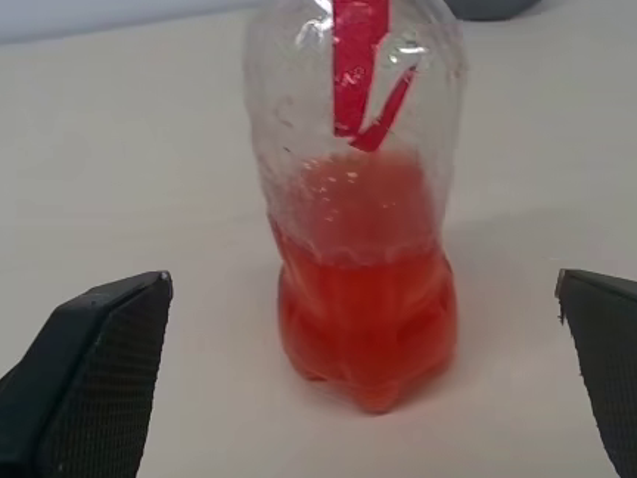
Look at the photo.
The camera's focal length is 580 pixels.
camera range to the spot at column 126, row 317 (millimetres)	82
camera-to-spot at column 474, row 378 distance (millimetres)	201
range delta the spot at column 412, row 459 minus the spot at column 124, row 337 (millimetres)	101
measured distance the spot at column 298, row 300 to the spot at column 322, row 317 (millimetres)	9
